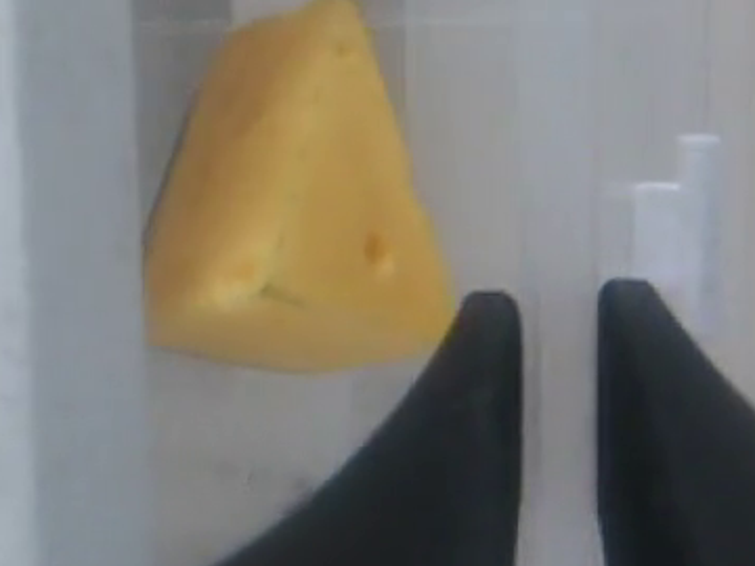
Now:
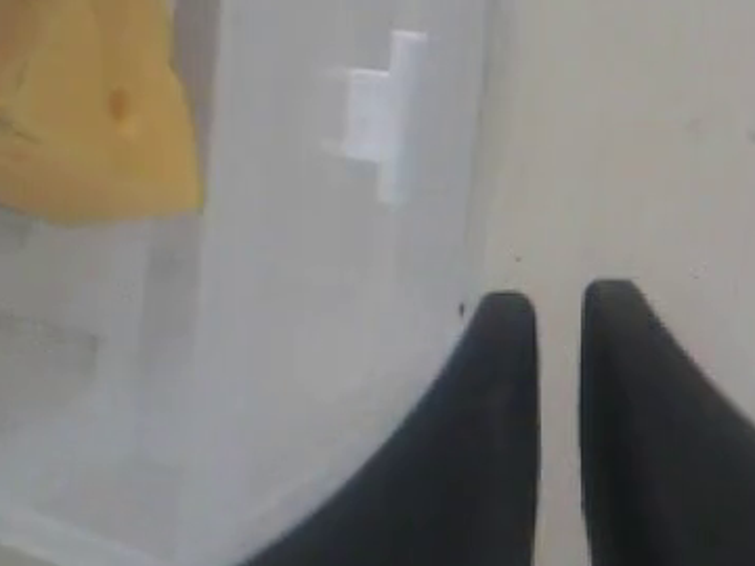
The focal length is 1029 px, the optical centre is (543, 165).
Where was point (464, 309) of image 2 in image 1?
hidden
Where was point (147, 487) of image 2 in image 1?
out of view
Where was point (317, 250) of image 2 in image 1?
hidden
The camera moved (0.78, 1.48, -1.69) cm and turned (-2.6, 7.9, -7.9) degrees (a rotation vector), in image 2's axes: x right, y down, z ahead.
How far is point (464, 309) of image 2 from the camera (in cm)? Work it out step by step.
In image 1: hidden, so can't triangulate
Depth by eye: about 37.1 cm
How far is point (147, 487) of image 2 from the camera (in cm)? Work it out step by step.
In image 1: out of view, so can't triangulate
Depth by eye: about 26.1 cm
